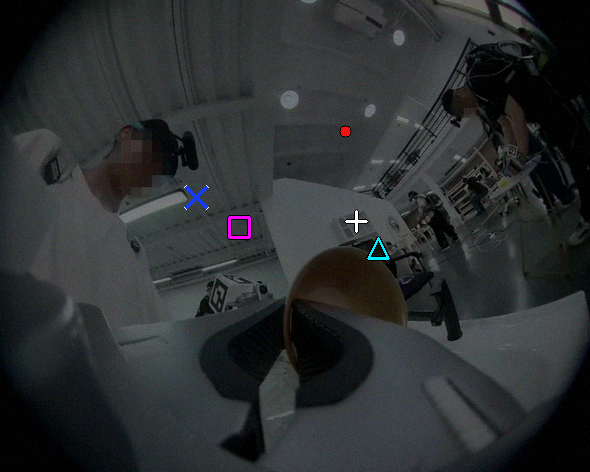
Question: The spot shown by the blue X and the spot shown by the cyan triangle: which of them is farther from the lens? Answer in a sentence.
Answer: Between the spot shown by the blue X and the spot shown by the cyan triangle, the more distant from the lens is the spot shown by the blue X.

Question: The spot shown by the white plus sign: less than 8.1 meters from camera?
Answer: yep

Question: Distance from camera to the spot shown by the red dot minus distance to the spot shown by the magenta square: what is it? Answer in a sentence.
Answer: Behind the spot shown by the magenta square, at a greater camera distance, sits the spot shown by the red dot, by 1.97 meters.

